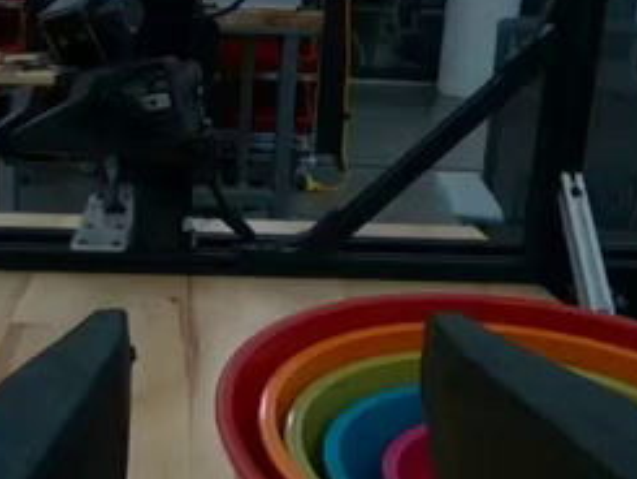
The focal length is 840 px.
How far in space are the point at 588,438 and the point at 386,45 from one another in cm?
520.5

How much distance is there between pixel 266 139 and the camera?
12.580ft

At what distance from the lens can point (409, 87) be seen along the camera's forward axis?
17.345ft

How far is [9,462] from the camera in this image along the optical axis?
0.063 m

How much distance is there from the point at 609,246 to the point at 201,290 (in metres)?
0.425

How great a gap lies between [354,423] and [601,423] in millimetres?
310

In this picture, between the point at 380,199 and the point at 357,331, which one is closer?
the point at 357,331

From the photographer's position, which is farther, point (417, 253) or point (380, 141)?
point (380, 141)

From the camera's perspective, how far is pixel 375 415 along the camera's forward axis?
0.392 metres

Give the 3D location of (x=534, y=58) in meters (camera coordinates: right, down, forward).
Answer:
(0.191, -0.163, 0.777)

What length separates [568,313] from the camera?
1.452ft

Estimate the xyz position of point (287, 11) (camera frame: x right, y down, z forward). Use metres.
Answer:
(-0.111, -0.769, 2.825)

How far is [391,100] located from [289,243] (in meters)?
4.618

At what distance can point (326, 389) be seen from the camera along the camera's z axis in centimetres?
38.9

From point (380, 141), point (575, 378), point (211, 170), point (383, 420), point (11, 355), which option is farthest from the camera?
point (380, 141)

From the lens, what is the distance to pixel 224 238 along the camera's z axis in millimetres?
826

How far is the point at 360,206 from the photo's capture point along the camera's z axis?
2.637ft

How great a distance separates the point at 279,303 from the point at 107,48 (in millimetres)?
262

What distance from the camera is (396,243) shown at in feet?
2.825

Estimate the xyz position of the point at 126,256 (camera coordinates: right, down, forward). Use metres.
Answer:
(-0.179, 0.015, 0.765)

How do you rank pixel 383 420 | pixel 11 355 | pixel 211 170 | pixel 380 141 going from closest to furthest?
pixel 383 420 → pixel 11 355 → pixel 211 170 → pixel 380 141

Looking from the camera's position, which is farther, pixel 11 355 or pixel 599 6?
pixel 599 6

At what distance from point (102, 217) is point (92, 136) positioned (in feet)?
0.909
